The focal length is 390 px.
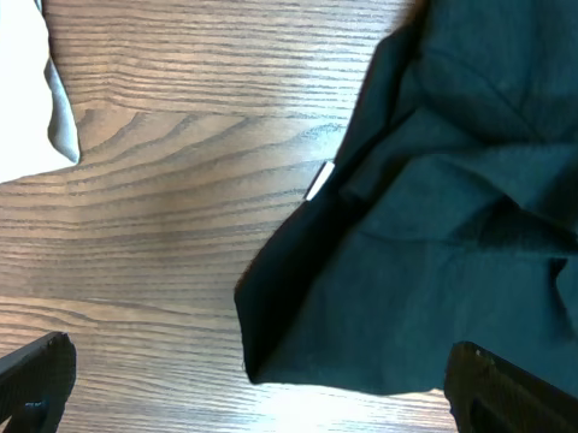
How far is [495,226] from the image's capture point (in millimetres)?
243

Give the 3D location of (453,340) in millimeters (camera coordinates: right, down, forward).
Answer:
(103, 79, 253)

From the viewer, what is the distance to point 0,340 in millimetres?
247

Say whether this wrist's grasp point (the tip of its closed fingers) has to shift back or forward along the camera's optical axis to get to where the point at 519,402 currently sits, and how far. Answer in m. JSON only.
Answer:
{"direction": "back", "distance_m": 0.022}

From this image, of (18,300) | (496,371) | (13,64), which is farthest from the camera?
(18,300)

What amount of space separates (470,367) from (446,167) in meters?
0.16

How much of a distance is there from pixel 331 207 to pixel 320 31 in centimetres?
10.1

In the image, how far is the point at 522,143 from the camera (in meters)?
0.23

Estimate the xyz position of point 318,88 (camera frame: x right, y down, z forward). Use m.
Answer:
(0.017, -0.075, 0.229)

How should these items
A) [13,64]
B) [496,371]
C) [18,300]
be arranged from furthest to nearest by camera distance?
[18,300] > [13,64] > [496,371]

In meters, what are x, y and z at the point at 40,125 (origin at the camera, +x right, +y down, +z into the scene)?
(-0.135, -0.049, 0.202)

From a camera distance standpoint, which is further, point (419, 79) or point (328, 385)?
point (328, 385)

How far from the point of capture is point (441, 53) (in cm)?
22.6

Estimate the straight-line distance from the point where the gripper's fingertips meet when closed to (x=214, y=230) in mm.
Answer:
152

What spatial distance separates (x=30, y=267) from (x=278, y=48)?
0.677ft

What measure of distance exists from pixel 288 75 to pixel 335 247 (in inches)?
4.17

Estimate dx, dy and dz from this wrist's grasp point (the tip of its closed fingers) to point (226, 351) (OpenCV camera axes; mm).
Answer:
(-33, 54, 158)

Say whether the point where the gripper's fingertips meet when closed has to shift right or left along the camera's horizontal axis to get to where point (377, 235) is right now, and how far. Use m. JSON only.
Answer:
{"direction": "right", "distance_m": 0.060}

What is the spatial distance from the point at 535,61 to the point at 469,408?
0.711 ft

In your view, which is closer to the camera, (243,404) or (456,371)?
(456,371)

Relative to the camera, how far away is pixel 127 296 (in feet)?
0.80

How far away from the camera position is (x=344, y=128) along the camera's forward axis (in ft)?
0.76

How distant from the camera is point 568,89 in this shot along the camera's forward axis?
0.23 meters

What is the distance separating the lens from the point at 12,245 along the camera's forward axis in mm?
237

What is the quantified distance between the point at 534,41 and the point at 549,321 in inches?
6.64

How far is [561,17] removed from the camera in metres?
0.23
